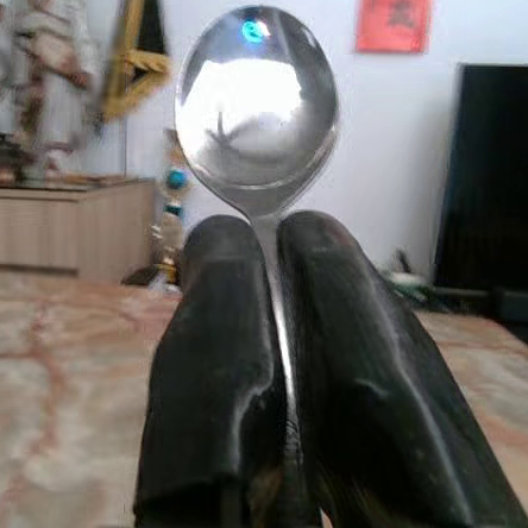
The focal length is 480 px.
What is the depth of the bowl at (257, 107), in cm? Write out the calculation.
Physical span ≈ 4.6 cm
Opposite edges: (205, 186), (308, 31)
Apparent span = √((308 − 205)² + (186 − 31)²) = 186 px
Depth = focal length × physical span / apparent span = 480 × 4.6 / 186 = 11.9 cm
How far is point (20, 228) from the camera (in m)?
1.115
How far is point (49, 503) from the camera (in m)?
0.316
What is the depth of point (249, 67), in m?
0.117
